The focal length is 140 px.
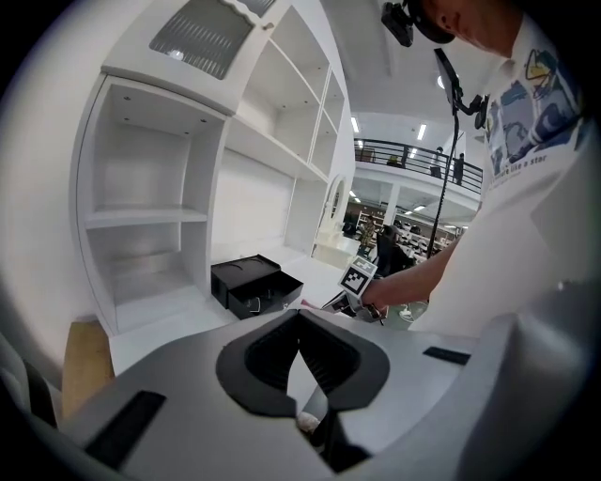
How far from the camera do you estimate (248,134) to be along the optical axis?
1.161ft

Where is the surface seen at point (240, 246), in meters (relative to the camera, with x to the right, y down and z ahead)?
(-0.300, 0.033, 0.716)

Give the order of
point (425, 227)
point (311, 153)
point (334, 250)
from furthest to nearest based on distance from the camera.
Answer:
point (425, 227) > point (334, 250) > point (311, 153)

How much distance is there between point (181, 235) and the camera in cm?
42.4

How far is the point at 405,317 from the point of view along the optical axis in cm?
160.3

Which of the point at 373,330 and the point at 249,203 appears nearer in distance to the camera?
the point at 373,330

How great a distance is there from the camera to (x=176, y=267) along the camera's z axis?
43.7 centimetres

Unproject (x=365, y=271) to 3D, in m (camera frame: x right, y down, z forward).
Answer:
(0.157, 0.073, 0.307)

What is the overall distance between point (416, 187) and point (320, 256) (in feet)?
12.698

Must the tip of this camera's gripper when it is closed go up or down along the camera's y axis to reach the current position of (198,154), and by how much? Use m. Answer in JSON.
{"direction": "up", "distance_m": 0.300}

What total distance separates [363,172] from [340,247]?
350.2 cm

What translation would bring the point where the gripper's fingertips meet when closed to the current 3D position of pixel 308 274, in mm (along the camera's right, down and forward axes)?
(45, 121, 592)

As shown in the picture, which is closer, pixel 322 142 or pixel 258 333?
pixel 258 333

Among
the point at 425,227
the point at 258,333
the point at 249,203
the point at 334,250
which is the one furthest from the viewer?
the point at 425,227

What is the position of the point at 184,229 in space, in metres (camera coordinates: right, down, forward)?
(-0.381, -0.036, 0.402)

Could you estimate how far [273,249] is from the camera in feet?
3.014

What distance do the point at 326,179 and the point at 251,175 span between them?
17.21 inches

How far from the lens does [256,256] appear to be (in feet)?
1.979

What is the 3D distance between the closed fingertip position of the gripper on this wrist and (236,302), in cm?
30.4

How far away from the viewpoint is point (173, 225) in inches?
16.05

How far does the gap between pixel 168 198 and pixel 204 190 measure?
0.677ft

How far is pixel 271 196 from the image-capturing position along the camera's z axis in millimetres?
814

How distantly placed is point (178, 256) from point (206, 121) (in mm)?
463

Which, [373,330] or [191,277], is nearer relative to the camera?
[373,330]

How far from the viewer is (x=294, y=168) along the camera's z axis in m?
0.676

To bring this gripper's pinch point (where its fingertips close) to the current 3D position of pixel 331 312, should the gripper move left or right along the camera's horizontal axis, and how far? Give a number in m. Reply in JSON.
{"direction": "right", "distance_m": 0.088}

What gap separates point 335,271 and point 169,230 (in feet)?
2.718
